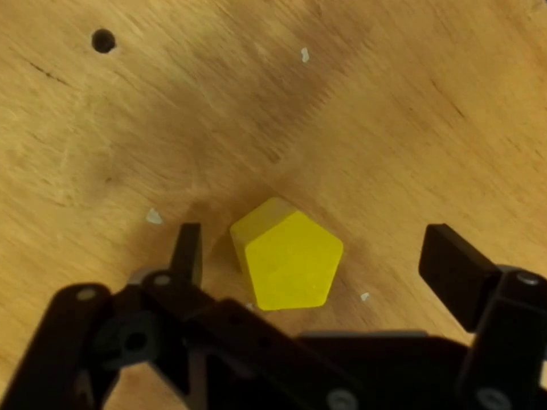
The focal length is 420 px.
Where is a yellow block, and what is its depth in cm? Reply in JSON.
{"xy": [288, 249], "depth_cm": 15.0}
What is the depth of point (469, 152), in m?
0.201
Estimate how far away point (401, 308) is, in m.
0.208
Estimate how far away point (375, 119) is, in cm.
19.3
